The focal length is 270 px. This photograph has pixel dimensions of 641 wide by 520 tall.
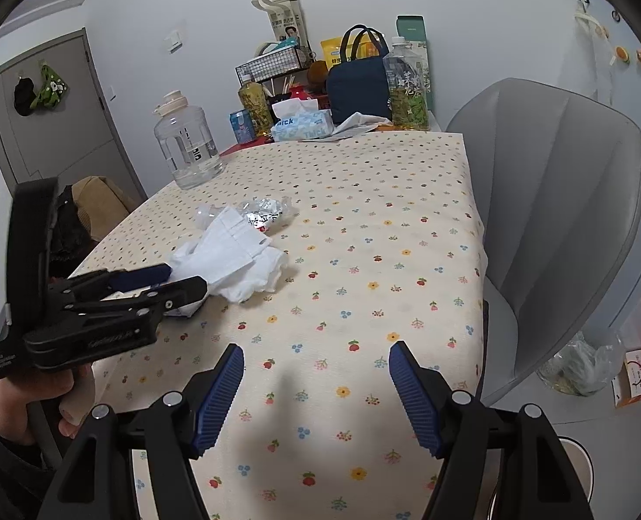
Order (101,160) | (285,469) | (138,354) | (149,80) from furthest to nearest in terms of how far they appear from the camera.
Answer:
(101,160) > (149,80) > (138,354) > (285,469)

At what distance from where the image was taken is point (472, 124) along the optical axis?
45.5cm

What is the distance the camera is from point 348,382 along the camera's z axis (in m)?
0.146

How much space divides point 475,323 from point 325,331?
106 mm

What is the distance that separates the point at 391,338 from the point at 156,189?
75.30 inches

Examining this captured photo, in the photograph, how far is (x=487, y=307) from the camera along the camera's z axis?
468mm

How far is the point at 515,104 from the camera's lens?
37.0 cm

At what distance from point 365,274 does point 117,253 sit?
0.434 m

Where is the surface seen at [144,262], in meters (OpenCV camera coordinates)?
(-0.248, 0.000, 0.320)

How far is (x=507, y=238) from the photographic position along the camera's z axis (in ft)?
1.544

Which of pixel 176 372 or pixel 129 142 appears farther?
pixel 129 142

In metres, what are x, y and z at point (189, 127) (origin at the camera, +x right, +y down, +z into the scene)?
(-0.271, -0.284, 0.465)

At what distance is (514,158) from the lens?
15.99 inches

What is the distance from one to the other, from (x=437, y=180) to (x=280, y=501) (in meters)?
0.366

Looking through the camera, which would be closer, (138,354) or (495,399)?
(138,354)

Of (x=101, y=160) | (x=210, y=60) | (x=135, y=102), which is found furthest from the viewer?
(x=101, y=160)

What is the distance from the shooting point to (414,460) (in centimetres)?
10.1

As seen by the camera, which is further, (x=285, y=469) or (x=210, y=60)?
(x=210, y=60)

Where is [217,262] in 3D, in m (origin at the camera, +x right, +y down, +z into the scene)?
(-0.086, 0.001, 0.213)

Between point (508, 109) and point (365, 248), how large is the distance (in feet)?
1.604

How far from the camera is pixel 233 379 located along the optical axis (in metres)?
0.099

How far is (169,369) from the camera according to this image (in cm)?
17.4

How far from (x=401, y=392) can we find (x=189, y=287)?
0.155 metres
